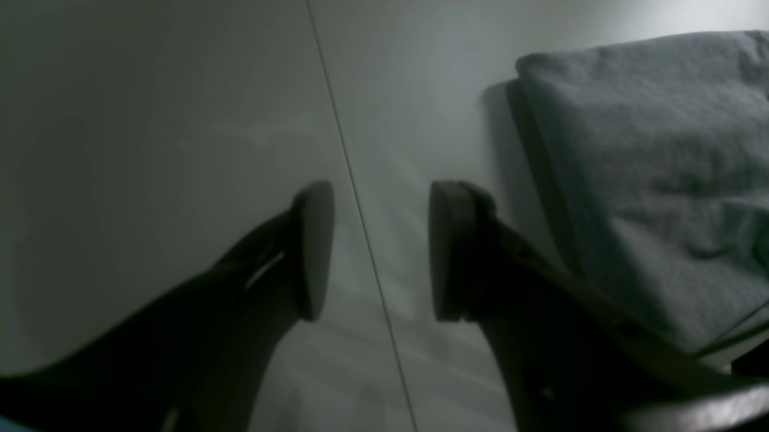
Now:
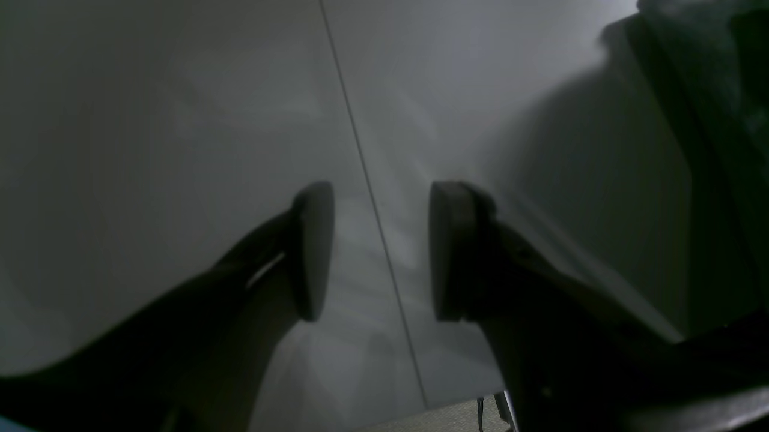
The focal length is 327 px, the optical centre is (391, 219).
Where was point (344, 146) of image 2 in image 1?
[346, 203]
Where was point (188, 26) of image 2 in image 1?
[211, 99]
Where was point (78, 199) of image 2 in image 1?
[98, 252]
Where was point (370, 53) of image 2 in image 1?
[370, 122]
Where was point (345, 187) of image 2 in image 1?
[346, 241]
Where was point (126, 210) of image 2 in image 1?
[142, 262]
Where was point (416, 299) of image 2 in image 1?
[412, 348]
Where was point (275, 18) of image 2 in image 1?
[287, 93]
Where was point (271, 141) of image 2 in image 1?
[279, 200]
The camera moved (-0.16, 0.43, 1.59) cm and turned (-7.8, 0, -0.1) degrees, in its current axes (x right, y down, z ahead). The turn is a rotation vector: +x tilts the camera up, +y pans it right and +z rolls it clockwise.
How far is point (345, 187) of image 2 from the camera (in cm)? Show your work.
Same point in image 1: (346, 241)
Lens distortion: small
Corrected for the turn = (346, 241) rotated by (7.8, 0, 0.1) degrees = (346, 196)
Parallax in y = 196 - 187 = 9 px, too small to triangulate
Estimated depth ≈ 18.4 cm
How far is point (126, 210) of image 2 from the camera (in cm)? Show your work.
Same point in image 1: (142, 262)
Lens distortion: small
Corrected for the turn = (142, 262) rotated by (7.8, 0, 0.1) degrees = (144, 217)
Parallax in x = 144 - 126 = 18 px
Pixels from centre = 144 - 391 = -247 px
Depth = (focal length × move right - pixels from centre × move ahead) / parallax = (327 × (-0.16) - (-247) × 1.59) / 18 = (-52.32 - (-392.73)) / 18 = 340.41 / 18 = 18.9 cm
